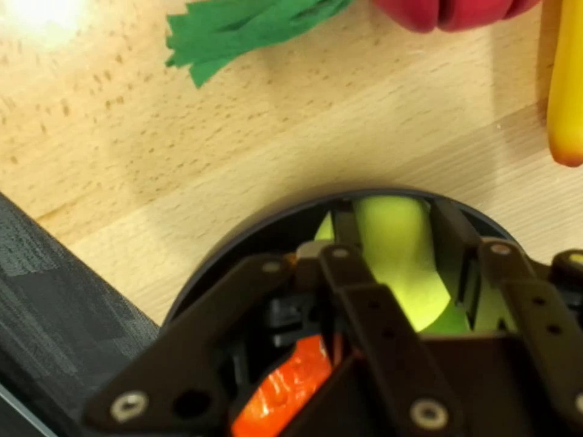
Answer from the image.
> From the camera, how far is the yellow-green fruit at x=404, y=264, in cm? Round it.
16 centimeters.
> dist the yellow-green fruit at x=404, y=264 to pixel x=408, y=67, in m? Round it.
0.08 meters.
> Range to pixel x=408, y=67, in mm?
183 millimeters.
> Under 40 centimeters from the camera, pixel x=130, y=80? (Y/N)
Y.
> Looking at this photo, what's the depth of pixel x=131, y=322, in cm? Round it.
150 centimeters.
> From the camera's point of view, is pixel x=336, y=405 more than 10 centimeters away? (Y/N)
N.
